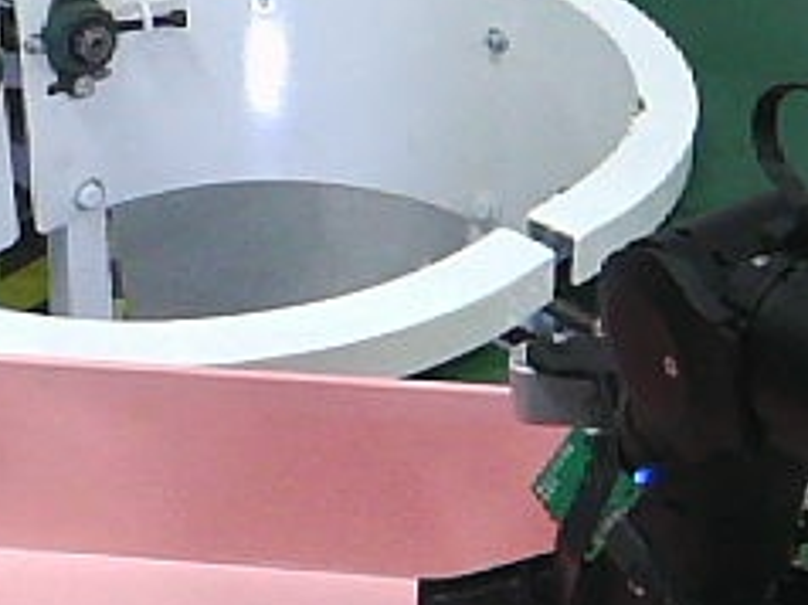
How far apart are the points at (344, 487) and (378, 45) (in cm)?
68.6
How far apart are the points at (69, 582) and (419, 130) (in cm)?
70.1
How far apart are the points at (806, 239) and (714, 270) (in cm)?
2.5
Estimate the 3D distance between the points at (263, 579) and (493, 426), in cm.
12.9
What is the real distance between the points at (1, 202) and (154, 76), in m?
0.16
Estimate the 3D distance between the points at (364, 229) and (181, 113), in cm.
105.4
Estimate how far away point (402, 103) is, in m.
1.38
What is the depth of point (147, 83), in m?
1.38
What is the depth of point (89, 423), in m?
0.72
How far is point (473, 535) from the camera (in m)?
0.72
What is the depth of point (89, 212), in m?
1.39
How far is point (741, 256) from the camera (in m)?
0.43
